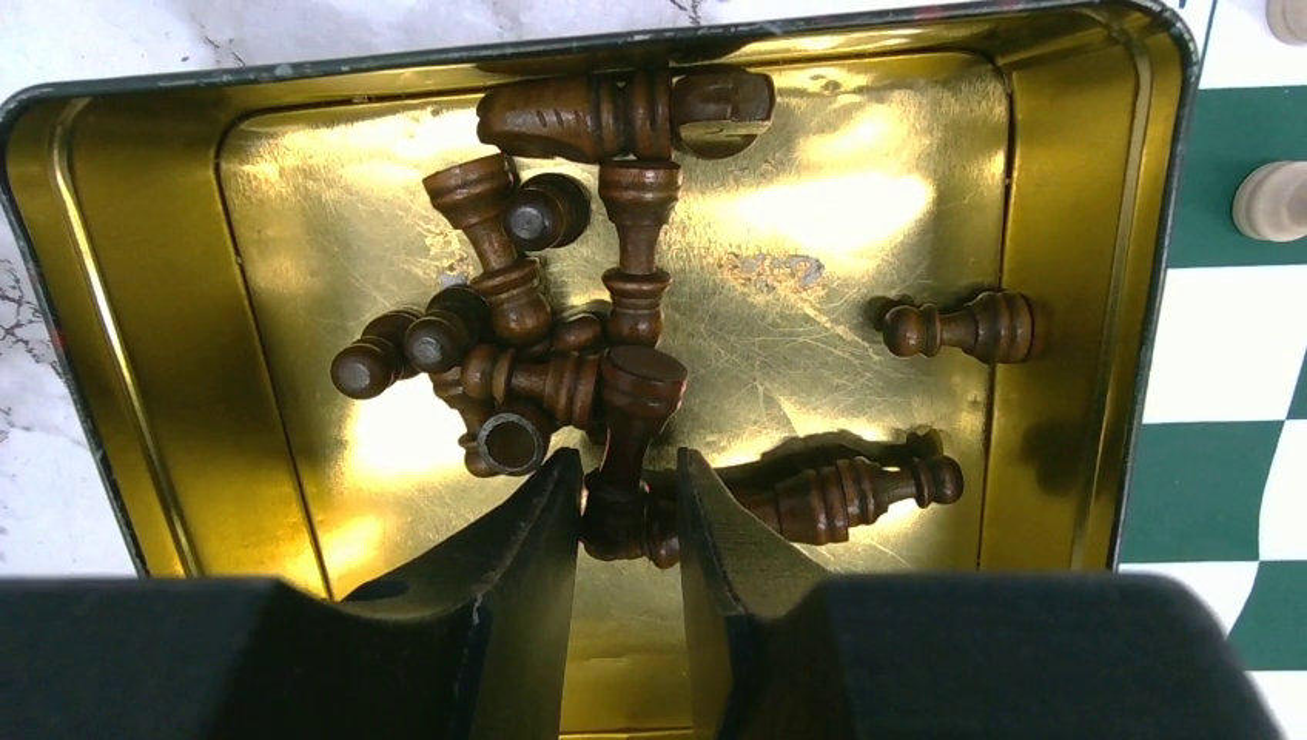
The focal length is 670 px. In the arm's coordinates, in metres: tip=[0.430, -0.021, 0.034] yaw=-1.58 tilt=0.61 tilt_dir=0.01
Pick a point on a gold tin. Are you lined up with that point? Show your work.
Gold tin: pixel (959, 168)
Spot straight below the gripper: (627, 462)
Gap right in the picture ≈ 0.071 m
Gap up in the picture ≈ 0.064 m
Picture right, in the arm's axes = (cos(yaw), sin(yaw)) = (cos(-1.58), sin(-1.58)) = (-0.009, -1.000)
Picture up, in the arm's axes = (-sin(yaw), cos(yaw)) = (1.000, -0.009)
Move = gap right × picture right + gap up × picture up = 0.071 × (-0.009, -1.000) + 0.064 × (1.000, -0.009) = (0.063, -0.072) m
Target = tip + move = (0.430, -0.021) + (0.063, -0.072) = (0.493, -0.093) m
Length of the move = √(0.063² + (-0.072)²) = 0.096 m
Lined up (within 0.02 m)? 0.096 ≥ 0.02, so no
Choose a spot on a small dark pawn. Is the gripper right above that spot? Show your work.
Small dark pawn: pixel (546, 216)
Spot straight below the gripper: (627, 462)
Gap right in the picture ≈ -0.012 m
Gap up in the picture ≈ 0.054 m
Picture right, in the arm's axes = (cos(yaw), sin(yaw)) = (cos(-1.58), sin(-1.58)) = (-0.009, -1.000)
Picture up, in the arm's axes = (-sin(yaw), cos(yaw)) = (1.000, -0.009)
Move = gap right × picture right + gap up × picture up = -0.012 × (-0.009, -1.000) + 0.054 × (1.000, -0.009) = (0.054, 0.012) m
Target = tip + move = (0.430, -0.021) + (0.054, 0.012) = (0.484, -0.009) m
Length of the move = √(0.054² + 0.012²) = 0.055 m
Lined up (within 0.02 m)? 0.055 ≥ 0.02, so no
